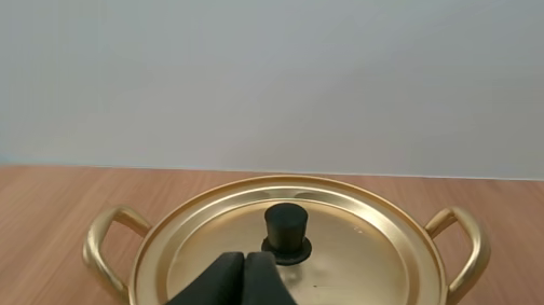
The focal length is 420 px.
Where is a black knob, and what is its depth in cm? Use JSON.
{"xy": [285, 227], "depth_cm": 21.4}
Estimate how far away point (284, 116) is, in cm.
41.2
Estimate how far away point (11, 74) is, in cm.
39.6
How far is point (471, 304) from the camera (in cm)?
29.1
